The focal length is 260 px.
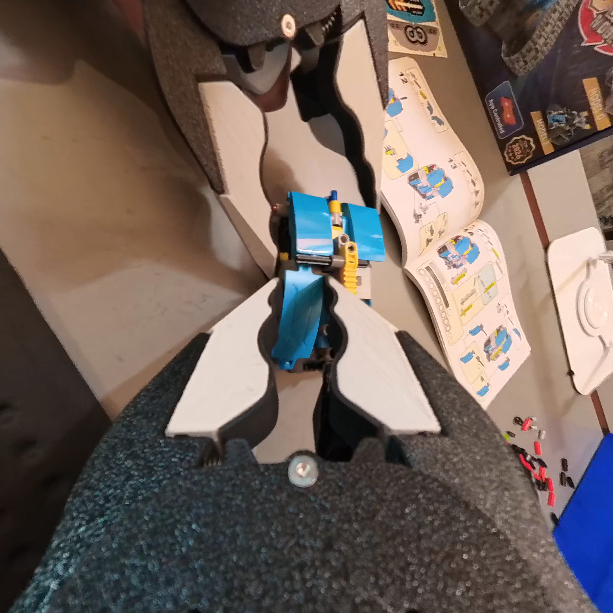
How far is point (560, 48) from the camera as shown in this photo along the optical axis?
0.241 meters

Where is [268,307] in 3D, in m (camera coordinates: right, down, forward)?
(-0.016, 0.001, 0.107)

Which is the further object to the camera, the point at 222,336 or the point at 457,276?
the point at 457,276

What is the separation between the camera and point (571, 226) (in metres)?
0.384

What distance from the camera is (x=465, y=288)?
0.267m

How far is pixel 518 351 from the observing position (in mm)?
315

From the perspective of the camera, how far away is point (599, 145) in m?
1.943

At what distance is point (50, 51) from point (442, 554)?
277 millimetres

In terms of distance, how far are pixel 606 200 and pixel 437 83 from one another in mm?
2764

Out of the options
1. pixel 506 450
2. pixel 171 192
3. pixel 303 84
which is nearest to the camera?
pixel 506 450

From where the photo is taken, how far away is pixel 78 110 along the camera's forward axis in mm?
155

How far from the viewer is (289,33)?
0.102 m

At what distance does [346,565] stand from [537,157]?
16.59 inches

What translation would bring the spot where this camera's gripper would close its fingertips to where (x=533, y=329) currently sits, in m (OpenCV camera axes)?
(0.296, 0.044, 0.182)

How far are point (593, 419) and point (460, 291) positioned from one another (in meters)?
0.344

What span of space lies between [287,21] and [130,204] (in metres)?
0.131

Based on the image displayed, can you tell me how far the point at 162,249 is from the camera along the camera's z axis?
0.170 m

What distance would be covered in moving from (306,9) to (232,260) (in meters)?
0.131

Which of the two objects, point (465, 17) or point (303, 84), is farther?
point (465, 17)

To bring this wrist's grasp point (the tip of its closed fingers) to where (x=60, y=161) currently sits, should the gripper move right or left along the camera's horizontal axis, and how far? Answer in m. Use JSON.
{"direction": "left", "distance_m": 0.143}

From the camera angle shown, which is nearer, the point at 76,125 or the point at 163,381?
the point at 163,381

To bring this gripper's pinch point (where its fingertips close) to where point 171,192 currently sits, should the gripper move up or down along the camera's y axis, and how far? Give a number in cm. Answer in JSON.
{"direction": "up", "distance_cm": 6.2}

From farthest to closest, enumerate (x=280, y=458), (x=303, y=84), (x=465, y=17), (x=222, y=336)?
(x=465, y=17)
(x=280, y=458)
(x=303, y=84)
(x=222, y=336)

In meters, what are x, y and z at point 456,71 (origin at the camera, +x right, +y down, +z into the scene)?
(0.173, -0.271, 0.296)

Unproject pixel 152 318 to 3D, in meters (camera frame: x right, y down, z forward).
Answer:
(-0.099, 0.008, 0.166)

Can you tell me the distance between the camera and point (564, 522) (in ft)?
1.074

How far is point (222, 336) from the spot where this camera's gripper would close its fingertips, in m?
0.072
